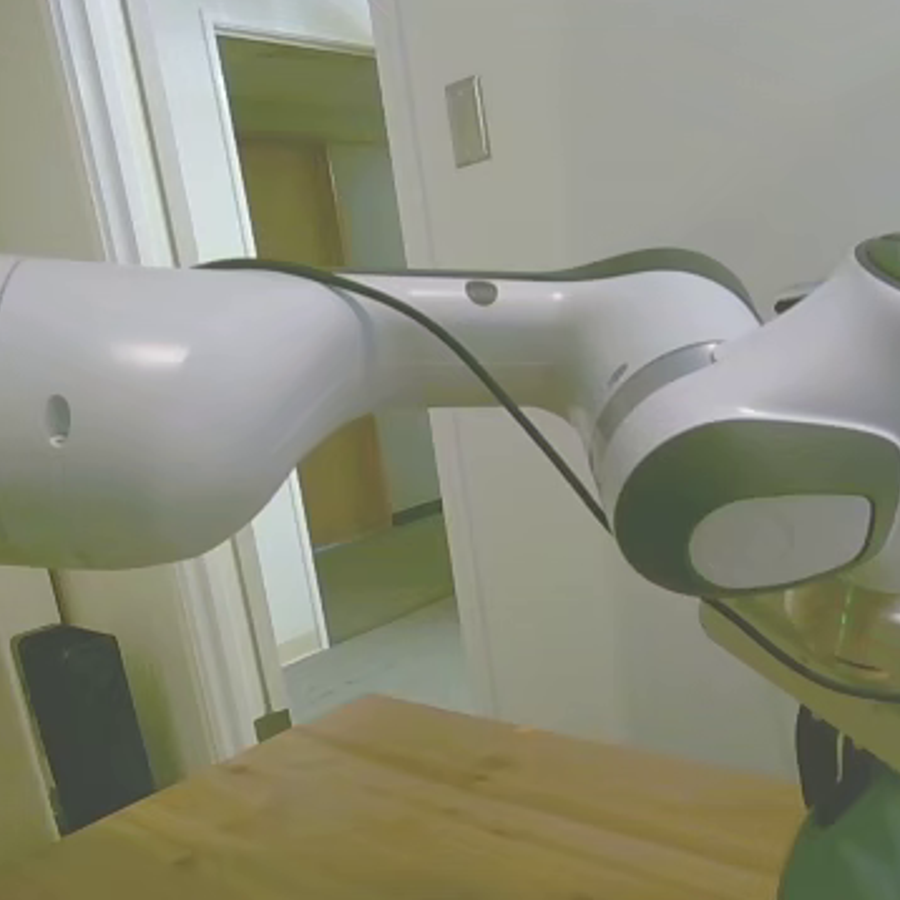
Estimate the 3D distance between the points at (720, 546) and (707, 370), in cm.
6.6
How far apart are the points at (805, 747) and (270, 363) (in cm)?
37.1
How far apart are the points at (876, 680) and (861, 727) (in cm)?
3.4
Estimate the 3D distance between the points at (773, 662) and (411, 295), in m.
0.273
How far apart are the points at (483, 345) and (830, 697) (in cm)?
25.2
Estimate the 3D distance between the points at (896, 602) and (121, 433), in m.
0.311
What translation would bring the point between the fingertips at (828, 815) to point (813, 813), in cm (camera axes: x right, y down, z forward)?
-1.1, -0.3, -0.7
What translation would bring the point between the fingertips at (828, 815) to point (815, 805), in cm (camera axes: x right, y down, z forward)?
-1.2, -0.9, -1.3
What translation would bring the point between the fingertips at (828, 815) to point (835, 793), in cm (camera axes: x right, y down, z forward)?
-0.7, -2.1, -3.4
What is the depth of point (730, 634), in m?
0.553
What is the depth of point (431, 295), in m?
0.421
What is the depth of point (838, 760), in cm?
54.0
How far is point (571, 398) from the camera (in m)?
0.442
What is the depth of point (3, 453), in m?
0.301
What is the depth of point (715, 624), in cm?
56.0
